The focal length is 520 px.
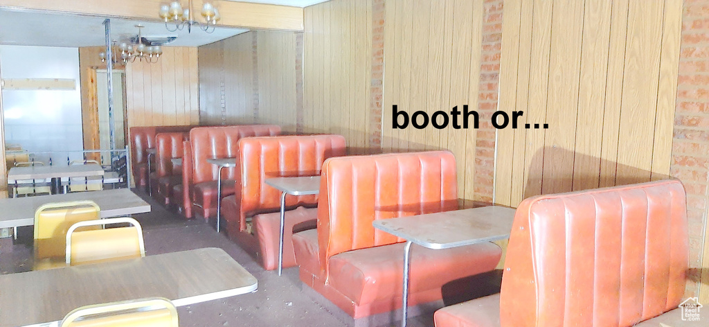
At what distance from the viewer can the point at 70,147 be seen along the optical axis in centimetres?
993

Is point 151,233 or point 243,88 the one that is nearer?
point 151,233

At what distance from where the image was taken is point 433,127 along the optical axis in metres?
4.27

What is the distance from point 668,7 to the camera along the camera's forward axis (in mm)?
2697

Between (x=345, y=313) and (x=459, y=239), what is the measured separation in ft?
3.75

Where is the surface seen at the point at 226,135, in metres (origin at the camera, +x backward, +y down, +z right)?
(-5.71, -0.31, -1.40)

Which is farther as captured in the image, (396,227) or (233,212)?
(233,212)

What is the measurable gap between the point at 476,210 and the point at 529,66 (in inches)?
42.2

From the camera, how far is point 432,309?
3297 millimetres

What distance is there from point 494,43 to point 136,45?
18.8ft

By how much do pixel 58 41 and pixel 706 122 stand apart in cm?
945

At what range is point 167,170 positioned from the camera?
22.0ft

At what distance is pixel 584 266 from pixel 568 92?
1.52m

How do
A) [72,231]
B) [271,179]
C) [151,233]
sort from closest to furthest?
[72,231] < [271,179] < [151,233]

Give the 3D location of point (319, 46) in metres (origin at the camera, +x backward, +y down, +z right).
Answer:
(-5.89, -1.32, -0.40)

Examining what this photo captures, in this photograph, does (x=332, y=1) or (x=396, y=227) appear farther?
(x=332, y=1)

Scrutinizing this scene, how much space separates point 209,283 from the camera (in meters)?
1.89

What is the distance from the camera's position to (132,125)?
29.0ft

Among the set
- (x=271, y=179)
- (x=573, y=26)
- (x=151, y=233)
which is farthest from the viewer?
(x=151, y=233)

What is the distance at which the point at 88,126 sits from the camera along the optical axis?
9859mm

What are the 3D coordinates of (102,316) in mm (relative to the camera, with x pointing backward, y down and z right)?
(-1618, 477, -784)

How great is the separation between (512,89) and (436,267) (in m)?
1.38

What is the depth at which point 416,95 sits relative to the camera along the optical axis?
14.6ft
